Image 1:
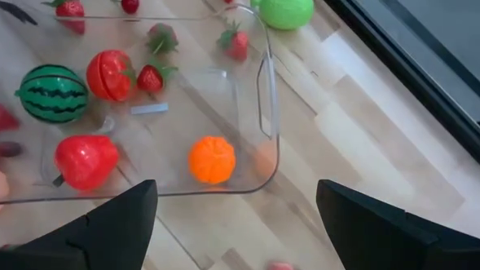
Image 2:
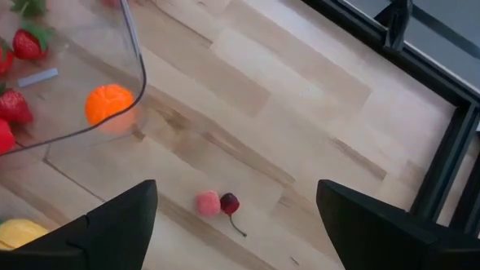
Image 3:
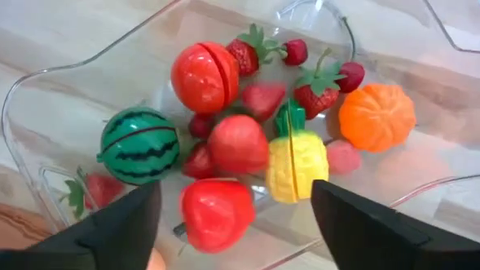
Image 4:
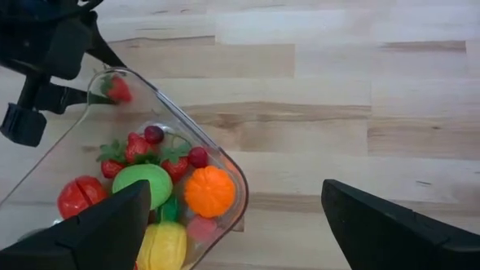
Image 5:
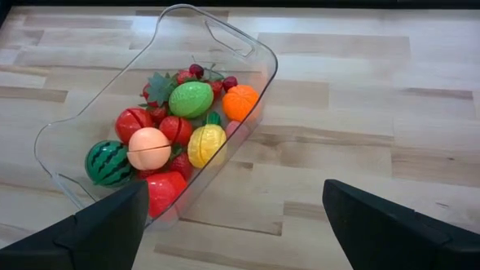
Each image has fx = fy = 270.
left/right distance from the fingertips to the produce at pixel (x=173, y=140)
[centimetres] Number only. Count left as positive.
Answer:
7.0
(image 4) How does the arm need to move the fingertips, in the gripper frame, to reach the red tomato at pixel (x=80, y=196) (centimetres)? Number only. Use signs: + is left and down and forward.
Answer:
[15.8, 9.2, 14.7]
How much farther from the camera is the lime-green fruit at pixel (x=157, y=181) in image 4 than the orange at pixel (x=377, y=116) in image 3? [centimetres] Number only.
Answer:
7.7
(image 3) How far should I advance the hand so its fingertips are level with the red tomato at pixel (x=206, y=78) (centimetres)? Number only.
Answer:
10.1
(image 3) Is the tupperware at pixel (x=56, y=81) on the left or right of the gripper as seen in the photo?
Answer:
left
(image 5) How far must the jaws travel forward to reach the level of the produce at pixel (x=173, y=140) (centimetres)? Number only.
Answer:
22.3
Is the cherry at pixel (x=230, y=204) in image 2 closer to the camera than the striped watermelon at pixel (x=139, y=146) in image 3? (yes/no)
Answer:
no
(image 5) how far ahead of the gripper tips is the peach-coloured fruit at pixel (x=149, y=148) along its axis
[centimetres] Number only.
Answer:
18.9
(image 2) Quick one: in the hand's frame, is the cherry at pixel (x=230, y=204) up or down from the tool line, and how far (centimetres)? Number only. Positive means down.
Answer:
10.4
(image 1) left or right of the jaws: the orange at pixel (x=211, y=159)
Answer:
left
